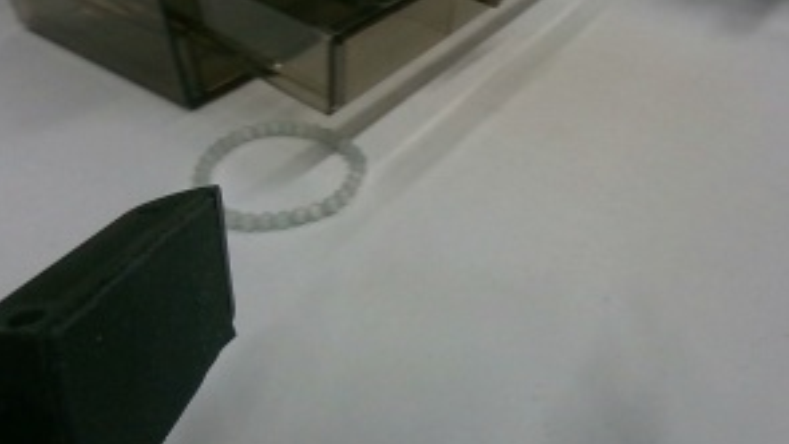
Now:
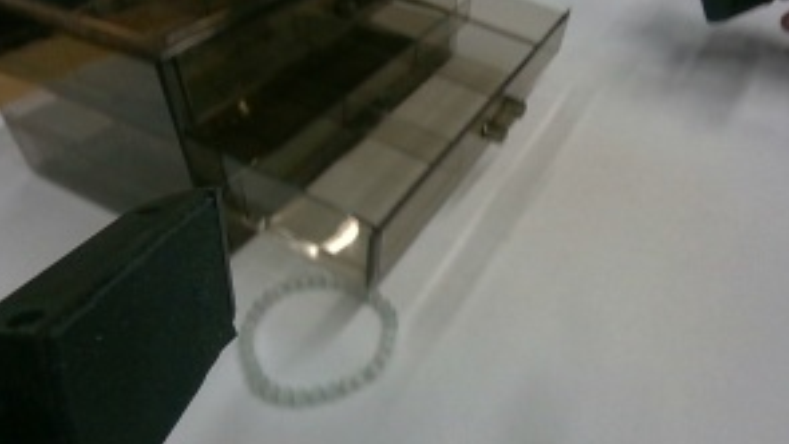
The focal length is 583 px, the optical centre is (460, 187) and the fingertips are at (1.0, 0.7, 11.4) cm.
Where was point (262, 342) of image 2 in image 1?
[221, 175]
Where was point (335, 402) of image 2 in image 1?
[286, 230]
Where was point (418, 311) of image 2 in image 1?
[390, 162]
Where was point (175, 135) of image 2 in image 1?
out of view
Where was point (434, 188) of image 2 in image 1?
[414, 29]
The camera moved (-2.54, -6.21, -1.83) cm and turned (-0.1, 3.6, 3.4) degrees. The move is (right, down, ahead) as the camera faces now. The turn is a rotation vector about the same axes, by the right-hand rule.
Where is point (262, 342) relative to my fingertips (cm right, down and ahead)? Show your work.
Same point in image 1: (221, 175)
Lens distortion: small
Corrected for the turn = (221, 175) rotated by (0.1, -3.6, -3.4) degrees = (177, 189)
Disparity in y = 189 - 342 = -153 px
Pixels from centre = 189 - 187 = 2 px
Depth = (focal length · move down - pixels from centre · move ahead) / disparity = (583 · (-6.21) - 2 · (-1.83)) / (-153) = (-3620.43 - (-3.66)) / (-153) = -3616.77 / (-153) = 23.6 cm
Right of the camera = (x - centre x) · depth / focal length = (262 - 460) · 23.6 / 583 = -8.0 cm
Down from the camera = (y - centre y) · depth / focal length = (342 - 187) · 23.6 / 583 = 6.3 cm
From the fingertips = (right, down, depth) - fingertips = (-8.0, 6.3, 23.6) - (1.0, 0.7, 11.4) = (-9.0, 5.6, 12.2) cm
Would the fingertips close on that exact spot? no
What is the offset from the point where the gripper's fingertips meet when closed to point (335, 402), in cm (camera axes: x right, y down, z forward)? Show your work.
Same point in image 1: (286, 230)
Lens distortion: small
Corrected for the turn = (286, 230) rotated by (0.1, -3.6, -3.4) degrees = (248, 241)
Disparity in y = 241 - 402 = -161 px
Pixels from centre = 241 - 187 = 54 px
Depth = (focal length · move down - pixels from centre · move ahead) / disparity = (583 · (-6.21) - 54 · (-1.83)) / (-161) = (-3620.43 - (-98.82)) / (-161) = -3521.61 / (-161) = 21.9 cm
Right of the camera = (x - centre x) · depth / focal length = (335 - 460) · 21.9 / 583 = -4.7 cm
Down from the camera = (y - centre y) · depth / focal length = (402 - 187) · 21.9 / 583 = 8.1 cm
From the fingertips = (right, down, depth) - fingertips = (-4.7, 8.1, 21.9) - (1.0, 0.7, 11.4) = (-5.7, 7.4, 10.5) cm
Would the fingertips close on that exact spot? no
